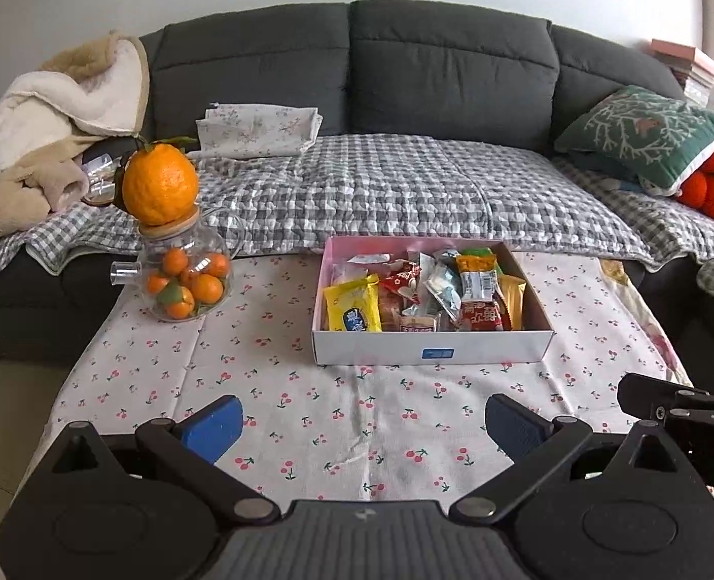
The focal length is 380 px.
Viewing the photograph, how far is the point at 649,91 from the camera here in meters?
0.70

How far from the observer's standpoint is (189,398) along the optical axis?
1.148ft

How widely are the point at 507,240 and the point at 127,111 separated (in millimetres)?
1001

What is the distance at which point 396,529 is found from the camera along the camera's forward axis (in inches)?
2.09

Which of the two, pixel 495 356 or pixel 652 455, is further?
pixel 495 356

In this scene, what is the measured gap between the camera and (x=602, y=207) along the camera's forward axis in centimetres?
59.7

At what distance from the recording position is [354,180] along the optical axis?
58.7 centimetres

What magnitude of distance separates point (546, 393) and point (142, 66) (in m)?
1.25

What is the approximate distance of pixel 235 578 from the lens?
0.04m

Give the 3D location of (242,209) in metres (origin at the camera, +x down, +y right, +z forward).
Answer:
(-0.123, -0.174, 0.548)

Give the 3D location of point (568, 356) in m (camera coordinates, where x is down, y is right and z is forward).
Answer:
(0.073, 0.241, 0.377)

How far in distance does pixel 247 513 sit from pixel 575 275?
0.58 metres

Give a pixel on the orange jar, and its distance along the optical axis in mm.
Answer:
[185, 275], 449 mm

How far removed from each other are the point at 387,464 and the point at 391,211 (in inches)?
14.09

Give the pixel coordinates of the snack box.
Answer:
(433, 353)

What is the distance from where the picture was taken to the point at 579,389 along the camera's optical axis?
1.107 feet

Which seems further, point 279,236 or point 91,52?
point 91,52

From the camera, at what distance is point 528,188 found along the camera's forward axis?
2.021 ft

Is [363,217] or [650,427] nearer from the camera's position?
[650,427]
